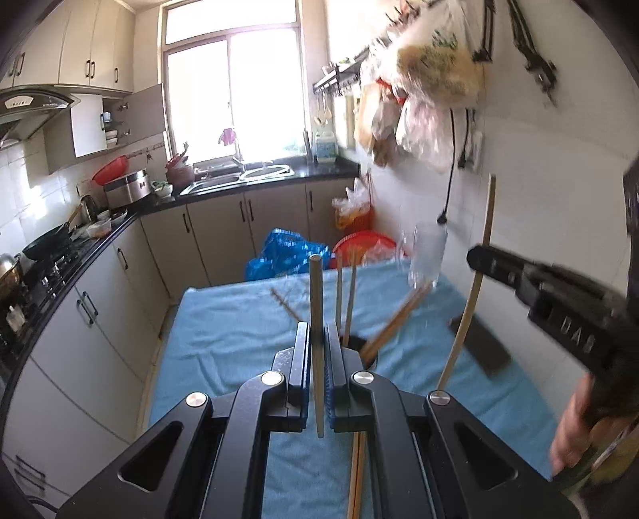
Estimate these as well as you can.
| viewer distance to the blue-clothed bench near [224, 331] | 1.6 ft |
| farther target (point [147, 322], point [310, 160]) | Point [310, 160] |
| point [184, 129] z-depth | 5.2 ft |
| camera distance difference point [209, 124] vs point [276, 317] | 3.6 ft |
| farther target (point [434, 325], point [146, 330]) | Point [146, 330] |
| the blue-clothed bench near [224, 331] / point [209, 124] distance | 6.0 ft |
